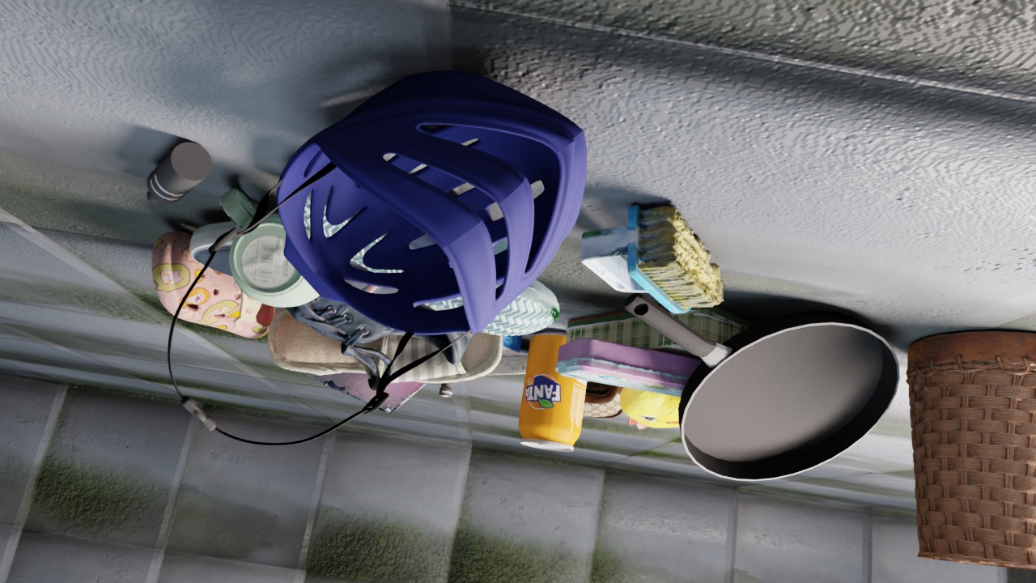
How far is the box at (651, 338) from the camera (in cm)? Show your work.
Edge pixels: (567, 332), (745, 328)
Physical span across the view ≈ 20.0 cm
Span in the image = √((745 − 567)² + (332 − 328)²) = 178 px
Focal length ≈ 740 px
Distance from the camera = focal length × physical span ÷ span in the image = 740 × 20.0 ÷ 178 = 83.1 cm
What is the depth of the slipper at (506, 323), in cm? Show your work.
Edge pixels: (295, 309), (558, 304)
Physical span across the view ≈ 21.0 cm
Span in the image = √((558 − 295)² + (309 − 304)²) = 263 px
Distance from the camera = focal length × physical span ÷ span in the image = 740 × 21.0 ÷ 263 = 59.1 cm
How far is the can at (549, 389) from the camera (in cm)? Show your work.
Edge pixels: (562, 333), (545, 450)
Physical span across the view ≈ 15.1 cm
Span in the image = √((562 − 545)² + (450 − 333)²) = 118 px
Distance from the camera = focal length × physical span ÷ span in the image = 740 × 15.1 ÷ 118 = 94.7 cm
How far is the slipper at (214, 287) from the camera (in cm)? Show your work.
Edge pixels: (154, 244), (262, 337)
Physical span across the view ≈ 15.5 cm
Span in the image = √((262 − 154)² + (337 − 244)²) = 143 px
Distance from the camera = focal length × physical span ÷ span in the image = 740 × 15.5 ÷ 143 = 80.2 cm
